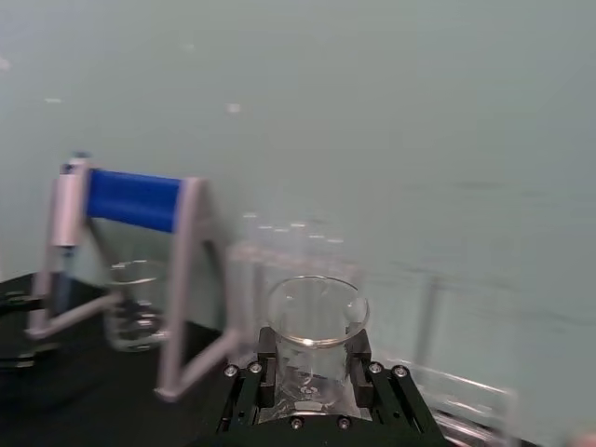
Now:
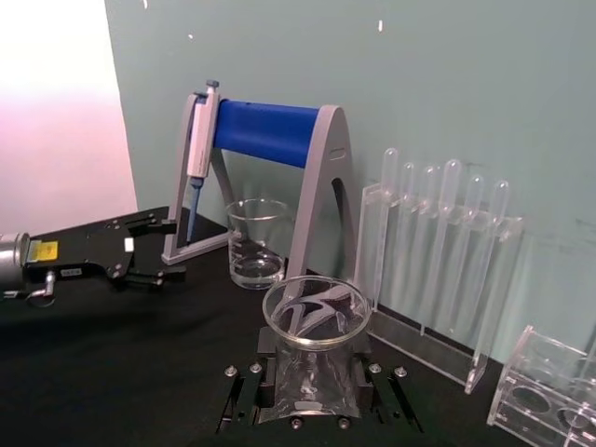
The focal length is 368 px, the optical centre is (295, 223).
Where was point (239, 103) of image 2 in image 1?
[111, 173]
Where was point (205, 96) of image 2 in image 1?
[73, 166]
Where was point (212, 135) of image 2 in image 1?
[83, 204]
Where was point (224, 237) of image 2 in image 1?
[101, 302]
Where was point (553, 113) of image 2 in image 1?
[366, 183]
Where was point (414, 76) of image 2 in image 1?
[267, 152]
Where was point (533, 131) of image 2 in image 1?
[355, 196]
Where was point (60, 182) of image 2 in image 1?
out of view
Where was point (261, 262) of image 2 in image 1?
[142, 322]
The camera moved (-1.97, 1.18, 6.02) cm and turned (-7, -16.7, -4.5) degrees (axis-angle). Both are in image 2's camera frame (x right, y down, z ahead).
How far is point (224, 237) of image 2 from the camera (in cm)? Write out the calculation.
Same point in image 1: (101, 302)
Lens distortion: small
Without the rotation = (101, 302) rotated by (7, 16.7, 4.5) degrees = (222, 241)
Parallax in y = 241 - 237 = 4 px, too small to triangulate
Estimated depth ~ 70.4 cm
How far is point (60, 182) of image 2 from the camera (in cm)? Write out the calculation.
Same point in image 1: out of view, so can't triangulate
Estimated depth ~ 94.4 cm
